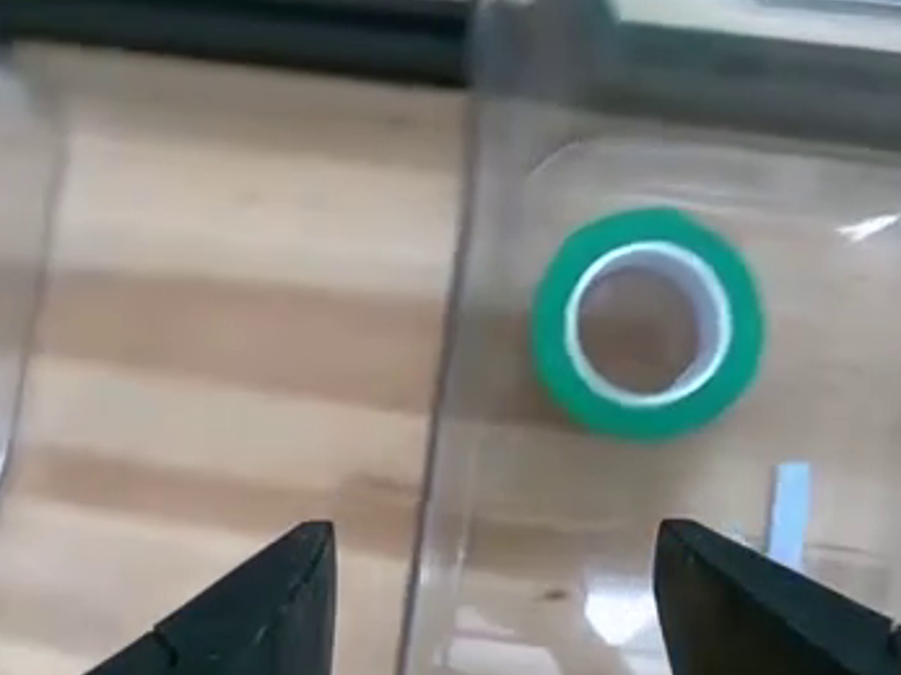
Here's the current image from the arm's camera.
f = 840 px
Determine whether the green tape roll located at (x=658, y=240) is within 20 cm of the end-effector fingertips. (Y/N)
Y
